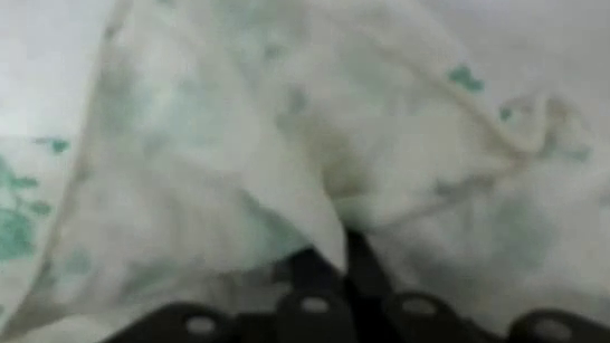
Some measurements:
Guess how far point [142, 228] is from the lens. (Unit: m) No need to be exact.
Approximately 0.16 metres.
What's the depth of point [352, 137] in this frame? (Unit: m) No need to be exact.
Roughly 0.15 metres from the viewpoint.
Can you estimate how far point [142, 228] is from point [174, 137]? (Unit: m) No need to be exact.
Looks like 0.02 metres.
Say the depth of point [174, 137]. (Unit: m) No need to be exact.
The camera is 0.15 metres from point [174, 137].
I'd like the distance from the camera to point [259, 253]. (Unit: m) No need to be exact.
The camera is 0.15 metres from point [259, 253].
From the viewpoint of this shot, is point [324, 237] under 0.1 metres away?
No
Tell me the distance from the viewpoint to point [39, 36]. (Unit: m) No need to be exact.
I'd say 0.15 metres.
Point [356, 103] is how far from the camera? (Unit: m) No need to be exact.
Its depth is about 0.15 metres.
